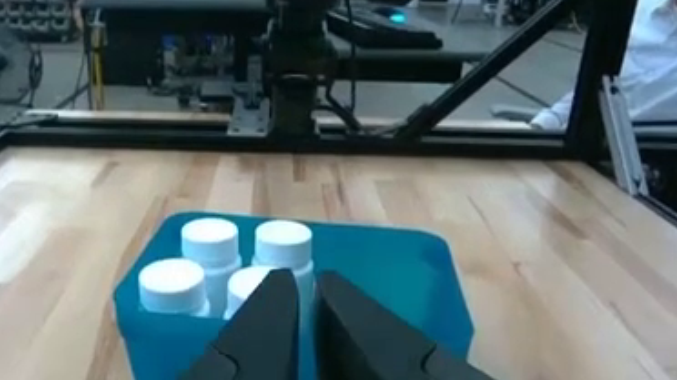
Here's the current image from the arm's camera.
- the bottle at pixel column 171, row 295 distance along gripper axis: 19 cm
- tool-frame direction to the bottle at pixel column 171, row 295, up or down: Down
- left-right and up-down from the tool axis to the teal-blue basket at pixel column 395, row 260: 9 cm right / 13 cm down
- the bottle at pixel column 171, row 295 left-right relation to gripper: Left
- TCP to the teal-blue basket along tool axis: 27 cm
